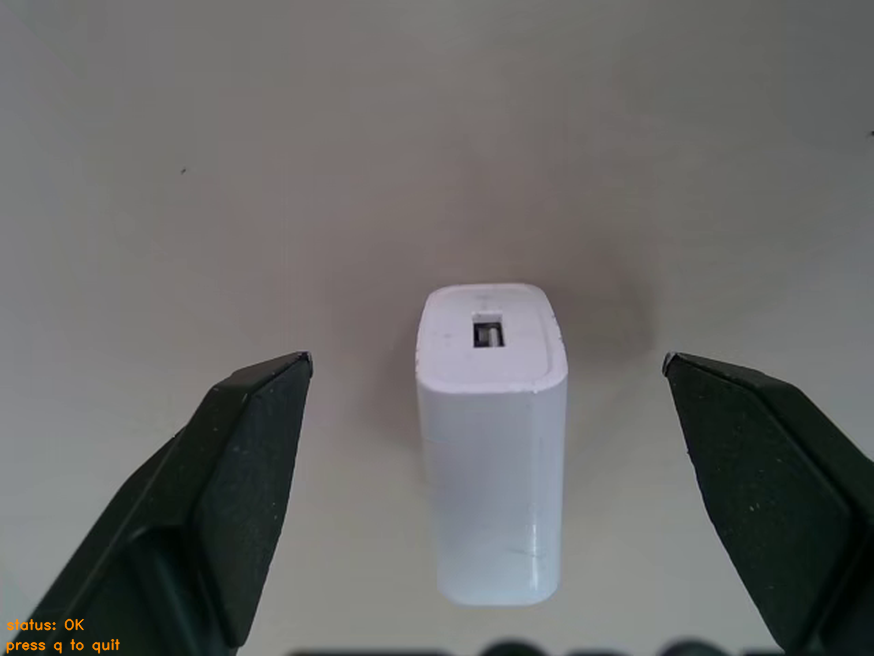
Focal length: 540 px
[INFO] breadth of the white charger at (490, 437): 2.5 cm
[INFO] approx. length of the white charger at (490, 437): 6.4 cm
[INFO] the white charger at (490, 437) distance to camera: 8.9 cm
